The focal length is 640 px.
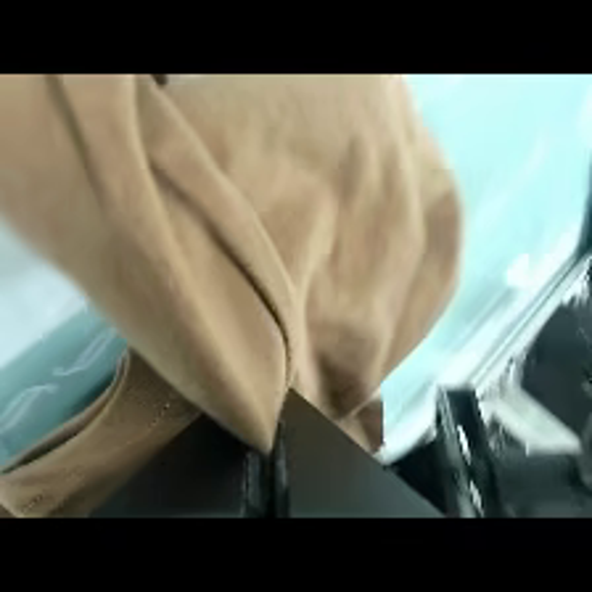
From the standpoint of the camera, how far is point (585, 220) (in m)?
0.619

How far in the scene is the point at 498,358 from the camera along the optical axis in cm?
57.9

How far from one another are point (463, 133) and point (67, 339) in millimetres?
268

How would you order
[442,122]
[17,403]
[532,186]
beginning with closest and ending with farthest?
[17,403]
[442,122]
[532,186]

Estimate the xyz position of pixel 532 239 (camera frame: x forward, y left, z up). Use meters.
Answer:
(0.533, -0.216, 0.056)

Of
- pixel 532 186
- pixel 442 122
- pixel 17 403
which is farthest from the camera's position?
pixel 532 186

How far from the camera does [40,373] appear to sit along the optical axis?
225 millimetres

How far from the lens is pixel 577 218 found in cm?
59.9

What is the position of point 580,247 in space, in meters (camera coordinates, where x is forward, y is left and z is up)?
(0.639, -0.306, 0.060)

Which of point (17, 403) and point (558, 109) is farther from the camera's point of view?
point (558, 109)

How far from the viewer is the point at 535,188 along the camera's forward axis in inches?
19.50

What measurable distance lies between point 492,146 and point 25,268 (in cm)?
32.0

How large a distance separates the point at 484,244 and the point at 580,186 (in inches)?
6.76

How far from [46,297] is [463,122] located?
0.270m

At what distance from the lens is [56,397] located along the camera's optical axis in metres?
0.234

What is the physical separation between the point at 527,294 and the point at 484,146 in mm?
213

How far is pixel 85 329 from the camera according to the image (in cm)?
23.1

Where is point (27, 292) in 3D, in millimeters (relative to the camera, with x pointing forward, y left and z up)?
(208, 81, 5)

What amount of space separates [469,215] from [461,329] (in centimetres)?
10.2

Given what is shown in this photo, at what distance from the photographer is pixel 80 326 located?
0.229 meters

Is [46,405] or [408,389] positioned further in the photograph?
[408,389]

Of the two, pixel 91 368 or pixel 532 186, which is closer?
pixel 91 368

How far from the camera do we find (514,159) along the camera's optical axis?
44.6cm
